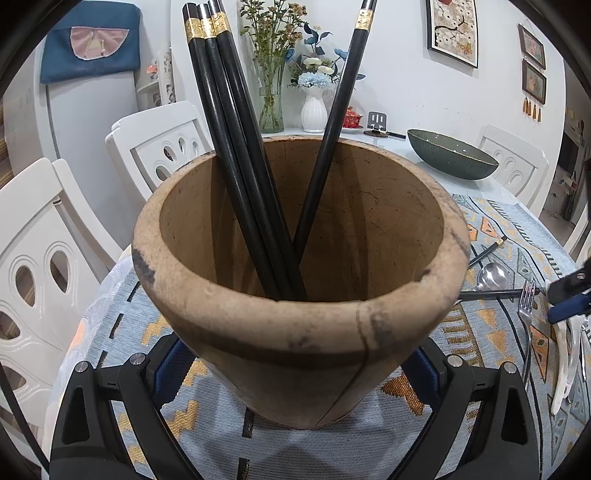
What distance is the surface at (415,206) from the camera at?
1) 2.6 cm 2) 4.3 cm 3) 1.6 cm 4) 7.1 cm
4)
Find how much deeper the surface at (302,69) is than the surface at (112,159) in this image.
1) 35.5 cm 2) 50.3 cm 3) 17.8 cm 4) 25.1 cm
1)
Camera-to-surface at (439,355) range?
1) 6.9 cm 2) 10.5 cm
1)
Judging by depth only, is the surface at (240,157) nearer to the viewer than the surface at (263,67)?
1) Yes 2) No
1)
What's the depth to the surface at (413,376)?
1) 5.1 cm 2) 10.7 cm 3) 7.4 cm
3)
